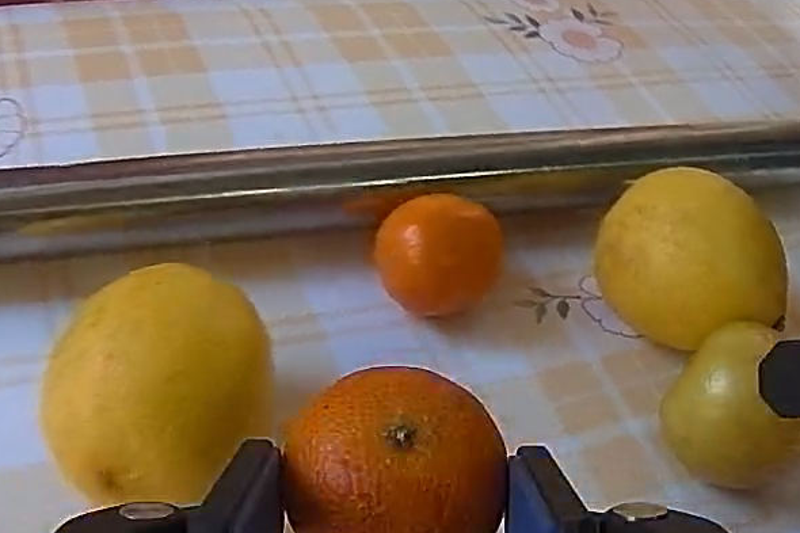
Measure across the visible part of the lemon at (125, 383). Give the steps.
Real size ≈ 5.2 cm
Opposite edges: (42, 383), (271, 383)
Size in the image = 271 - 42 = 229 px
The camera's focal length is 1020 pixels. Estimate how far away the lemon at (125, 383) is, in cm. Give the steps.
Depth = focal length × real size / size in the image = 1020 × 5.2 / 229 = 23.2 cm
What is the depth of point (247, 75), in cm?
38.2
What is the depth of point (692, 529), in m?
0.098
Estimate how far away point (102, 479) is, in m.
0.211
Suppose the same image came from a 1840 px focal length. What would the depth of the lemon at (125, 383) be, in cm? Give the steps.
Depth = focal length × real size / size in the image = 1840 × 5.2 / 229 = 41.8 cm
